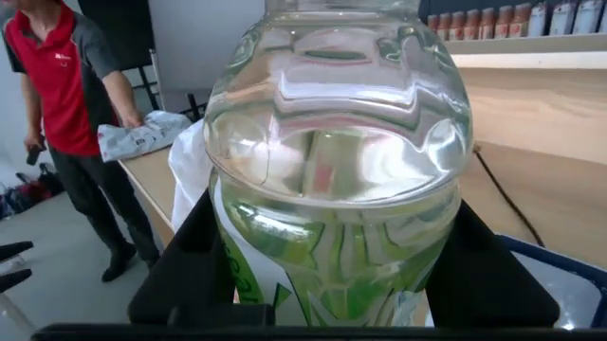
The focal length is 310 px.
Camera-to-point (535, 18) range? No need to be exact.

Approx. 153 cm.

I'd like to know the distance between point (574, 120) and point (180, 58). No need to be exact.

Approx. 97 cm.

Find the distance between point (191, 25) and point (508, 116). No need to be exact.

Approx. 83 cm.

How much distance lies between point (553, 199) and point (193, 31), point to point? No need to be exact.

Approx. 93 cm.

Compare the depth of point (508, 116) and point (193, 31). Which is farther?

Point (193, 31).

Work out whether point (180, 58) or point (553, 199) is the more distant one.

Point (180, 58).

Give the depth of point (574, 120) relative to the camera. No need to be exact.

Approx. 46 cm.

